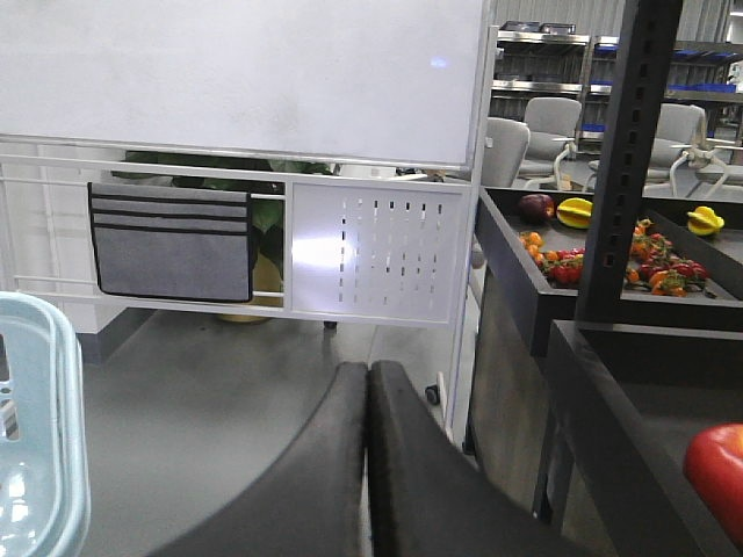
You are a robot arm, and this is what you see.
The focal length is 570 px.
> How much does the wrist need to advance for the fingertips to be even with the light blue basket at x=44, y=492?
196 mm.
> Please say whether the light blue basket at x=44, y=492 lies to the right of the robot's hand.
No.
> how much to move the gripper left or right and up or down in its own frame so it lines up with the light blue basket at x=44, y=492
Left 207 mm and down 203 mm.
